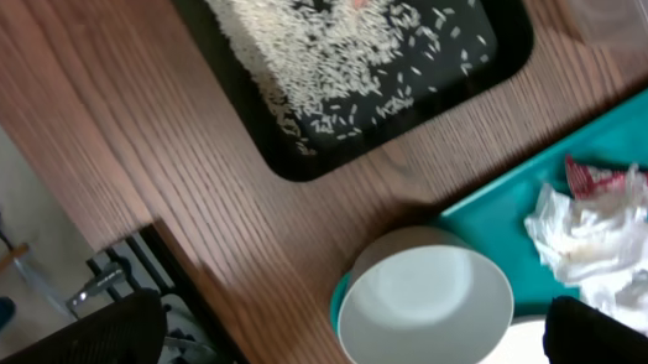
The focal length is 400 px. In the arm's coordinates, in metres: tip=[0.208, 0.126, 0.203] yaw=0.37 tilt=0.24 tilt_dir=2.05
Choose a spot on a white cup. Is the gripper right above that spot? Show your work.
White cup: at (427, 306)
Spot straight below the gripper: (361, 162)
Gap right in the image ≈ 0.054 m
Gap up in the image ≈ -0.124 m
Image right, in the arm's axes = (cos(yaw), sin(yaw)) = (cos(0.37), sin(0.37)) = (0.932, 0.362)
Image up, in the arm's axes = (-sin(yaw), cos(yaw)) = (-0.362, 0.932)
Move = gap right × image right + gap up × image up = 0.054 × (0.932, 0.362) + (-0.124) × (-0.362, 0.932) = (0.095, -0.096) m
New position = tip + move = (0.208, 0.126) + (0.095, -0.096) = (0.303, 0.030) m
Length of the move = √(0.095² + (-0.096)²) = 0.135 m
Lined up (within 0.02 m)? 0.135 ≥ 0.02, so no
